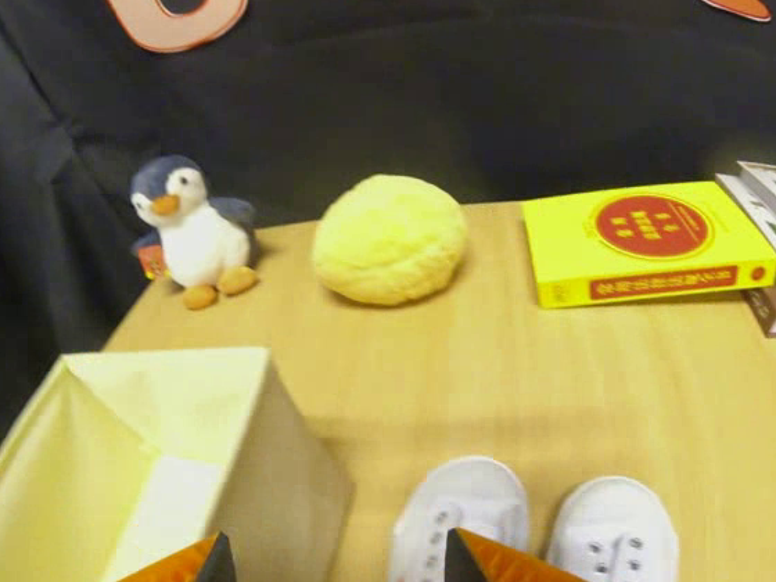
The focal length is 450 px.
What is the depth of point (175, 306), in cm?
60.5
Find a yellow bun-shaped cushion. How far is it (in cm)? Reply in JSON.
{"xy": [387, 250], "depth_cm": 40.8}
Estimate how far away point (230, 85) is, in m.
0.60
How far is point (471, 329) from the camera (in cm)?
41.8
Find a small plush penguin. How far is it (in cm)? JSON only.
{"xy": [201, 222], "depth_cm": 52.2}
